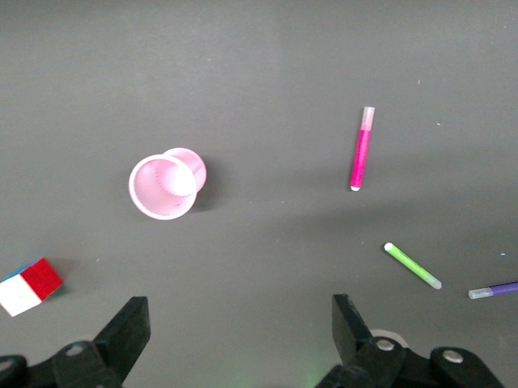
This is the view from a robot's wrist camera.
If a wipe transition reveals the image starting from the left edge, is the gripper revealed after or before the pink cup?
after

Suppose someone pokes the pink cup so it slides left in the picture; does it go toward the centre or away from the centre of the frame?
away from the centre

